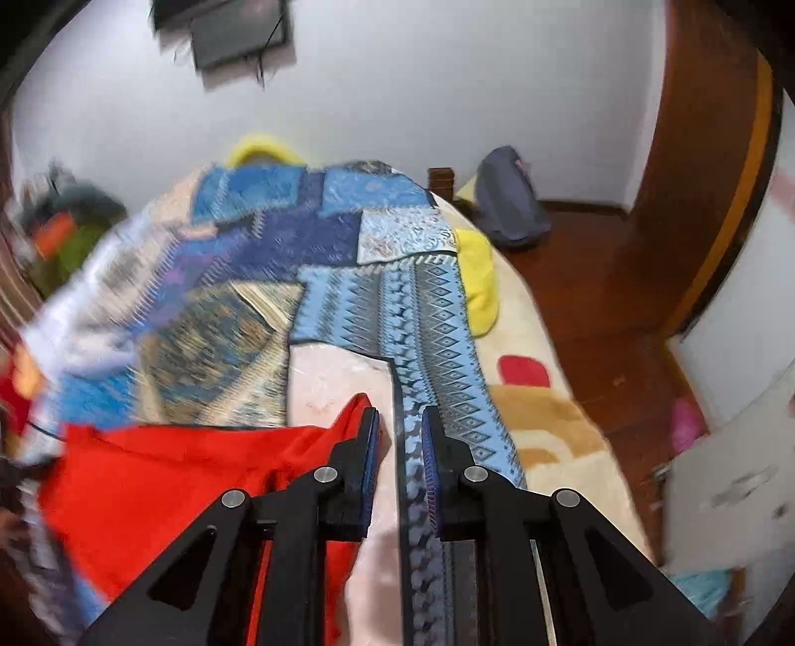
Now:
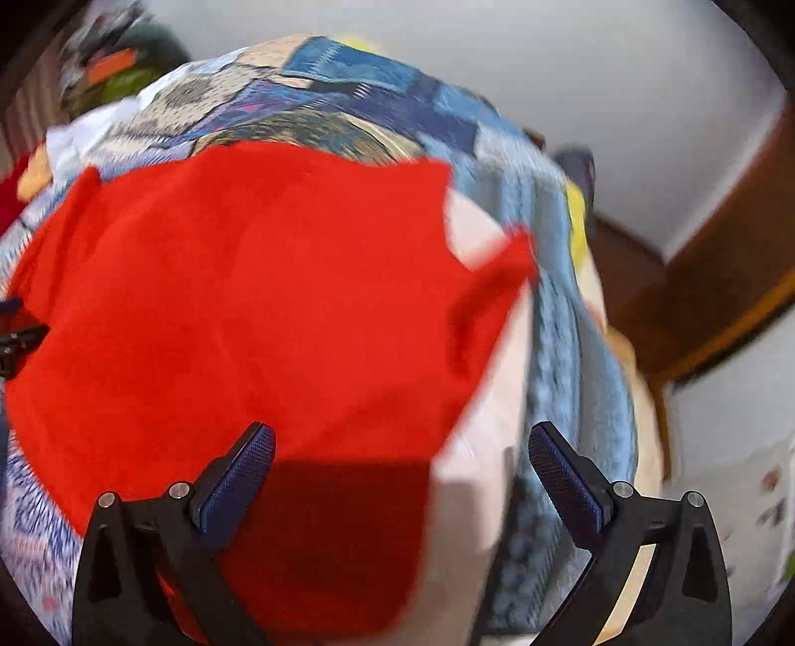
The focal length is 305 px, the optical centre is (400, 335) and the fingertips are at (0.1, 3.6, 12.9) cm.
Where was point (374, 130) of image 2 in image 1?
[256, 295]
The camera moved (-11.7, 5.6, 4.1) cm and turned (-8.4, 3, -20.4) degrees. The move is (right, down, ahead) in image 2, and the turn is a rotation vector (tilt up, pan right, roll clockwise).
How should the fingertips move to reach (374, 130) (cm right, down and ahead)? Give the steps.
Match in image 1: (256, 295)
Lens distortion: too large to triangulate
Depth by eye: about 24.6 cm
Right of the camera: about -2.4 cm
Down from the camera: about -19.8 cm
Offset = (right, down, depth) - fingertips = (-2.4, -19.8, 24.6) - (0.1, 3.6, 12.9) = (-2.5, -23.4, 11.7) cm
Between the fingers? no
